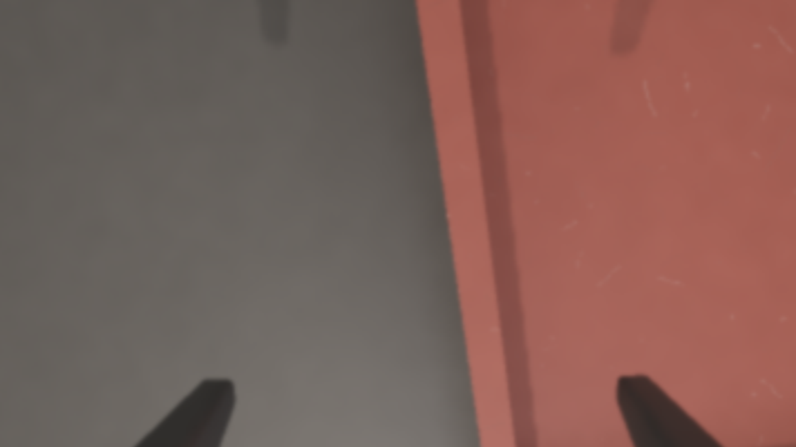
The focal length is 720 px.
With respect to the gripper, is the tray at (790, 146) located on the left or on the right?
Answer: right
Going by the picture from the wrist, should the gripper shift up or shift down to point at the tray?
Answer: up
How much approach distance remains between the fingertips and the tray?
Answer: roughly 5.3 centimetres
